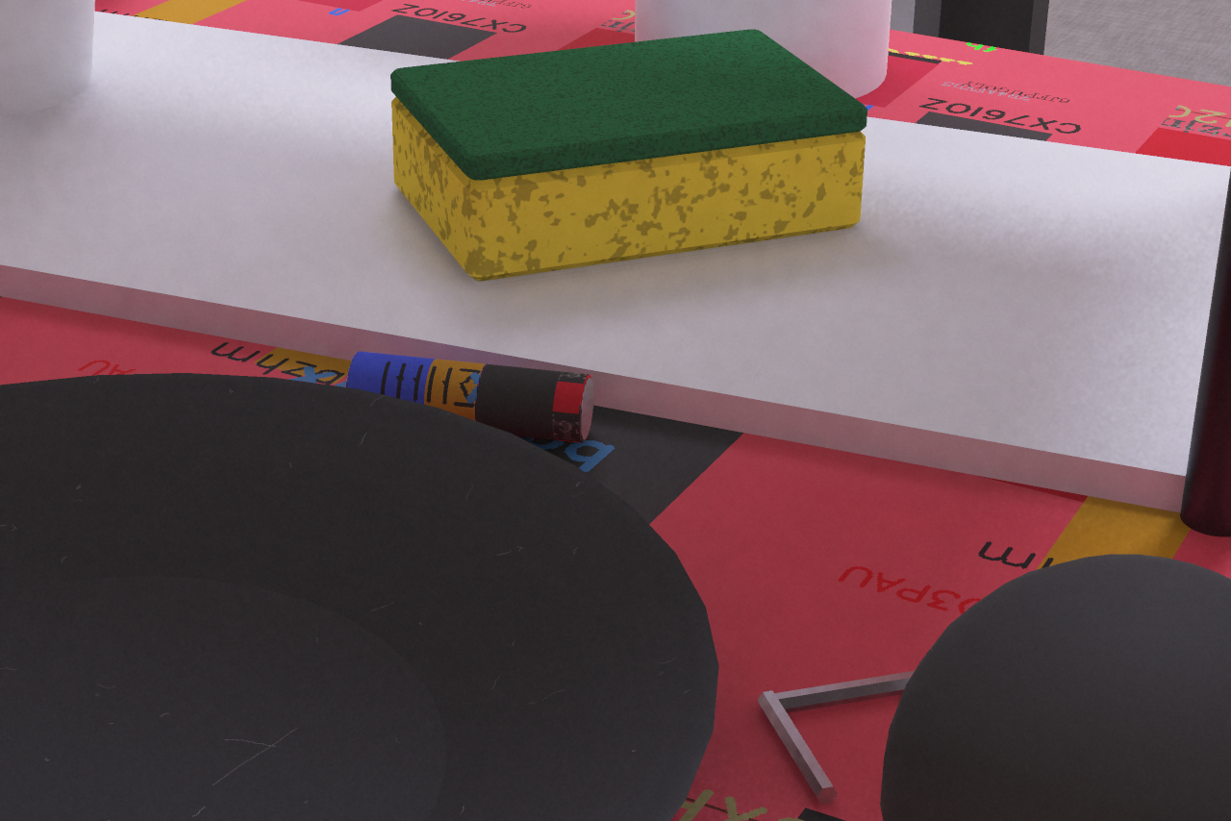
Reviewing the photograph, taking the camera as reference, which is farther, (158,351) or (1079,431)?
(158,351)

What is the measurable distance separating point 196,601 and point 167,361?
0.108 m

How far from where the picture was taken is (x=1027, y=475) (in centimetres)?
46.0

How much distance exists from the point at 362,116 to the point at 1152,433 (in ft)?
0.829

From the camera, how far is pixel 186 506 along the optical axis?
428 mm

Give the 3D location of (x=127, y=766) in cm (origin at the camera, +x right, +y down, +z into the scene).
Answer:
(-7.8, 5.7, 36.6)

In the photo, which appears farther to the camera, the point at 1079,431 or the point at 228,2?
the point at 228,2

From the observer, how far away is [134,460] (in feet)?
1.421

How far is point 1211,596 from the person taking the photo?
299mm

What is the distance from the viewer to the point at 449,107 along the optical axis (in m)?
0.538

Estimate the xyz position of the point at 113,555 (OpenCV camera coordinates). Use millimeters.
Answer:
(-92, 27, 420)

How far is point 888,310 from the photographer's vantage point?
0.515 metres

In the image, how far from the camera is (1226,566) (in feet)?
1.421

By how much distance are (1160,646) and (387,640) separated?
0.508 ft

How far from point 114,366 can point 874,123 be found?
227 mm

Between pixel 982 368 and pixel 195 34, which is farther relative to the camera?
pixel 195 34

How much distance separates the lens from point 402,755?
370 mm

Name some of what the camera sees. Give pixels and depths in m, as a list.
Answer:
- battery (485, 392): 0.468 m
